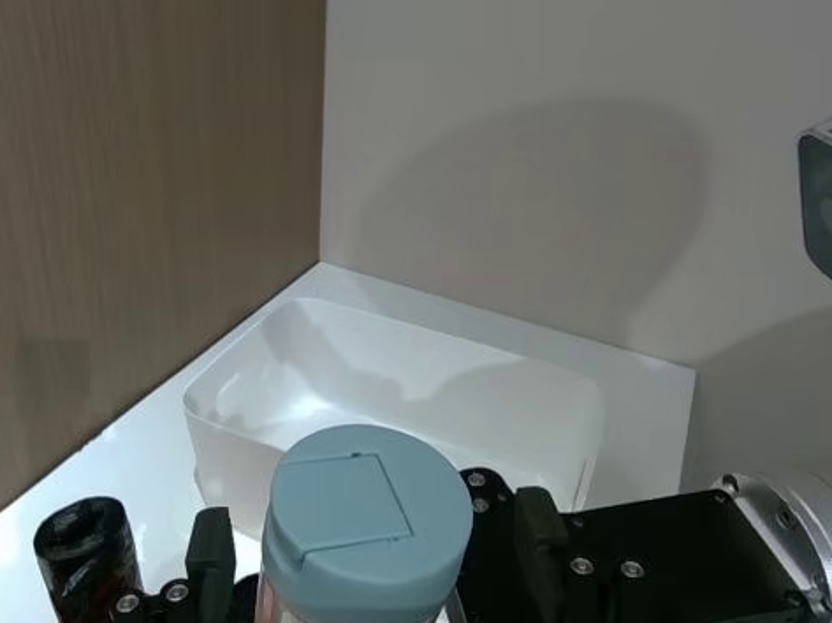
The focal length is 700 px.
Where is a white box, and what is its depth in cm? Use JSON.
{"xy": [396, 391], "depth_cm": 66.4}
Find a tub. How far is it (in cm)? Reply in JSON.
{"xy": [361, 541], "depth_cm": 16.4}
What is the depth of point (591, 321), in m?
0.827
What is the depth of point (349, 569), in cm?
16.0
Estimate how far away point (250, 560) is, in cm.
54.0
